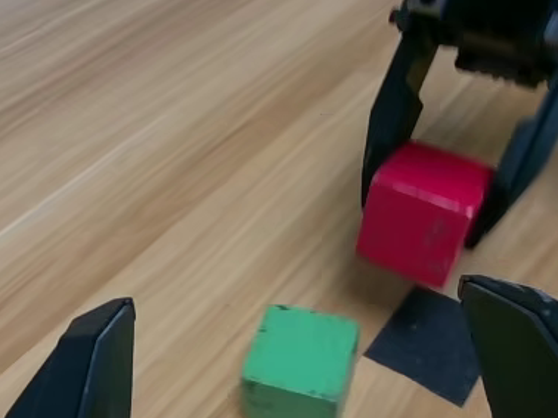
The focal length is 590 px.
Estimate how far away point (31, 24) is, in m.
0.498
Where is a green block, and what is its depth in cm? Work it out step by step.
Location: (301, 372)
Edge pixels: (244, 360), (348, 386)
Size in the image = sqrt((348 - 244)^2 + (386 - 360)^2) = 107 px
Real size: about 4.2 cm
Depth = focal length * real size / size in the image = 590 * 4.2 / 107 = 23.2 cm
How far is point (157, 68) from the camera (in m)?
0.459
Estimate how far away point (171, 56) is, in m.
0.468
